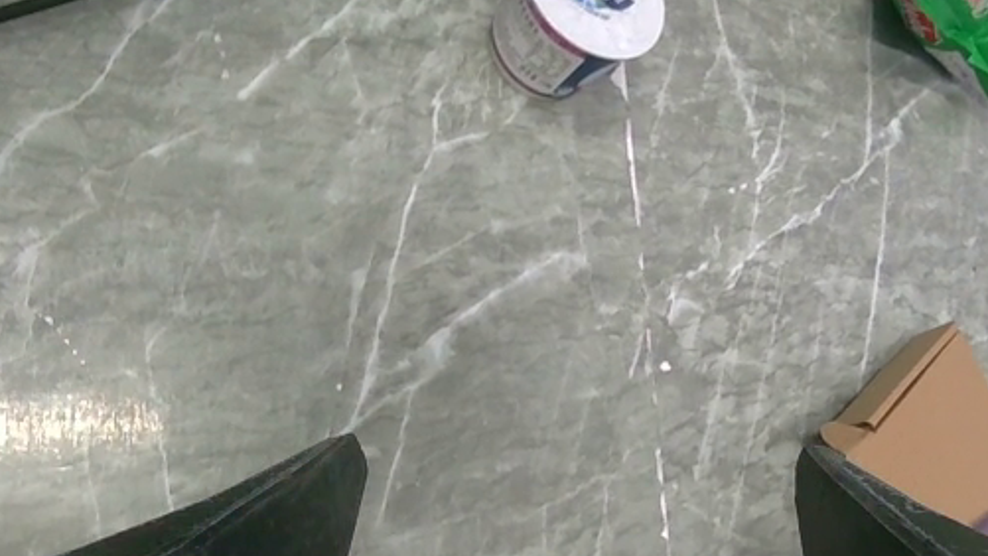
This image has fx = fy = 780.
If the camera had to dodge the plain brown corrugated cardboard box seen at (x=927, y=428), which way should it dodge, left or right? left
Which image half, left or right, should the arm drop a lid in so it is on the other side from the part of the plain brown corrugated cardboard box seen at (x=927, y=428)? left
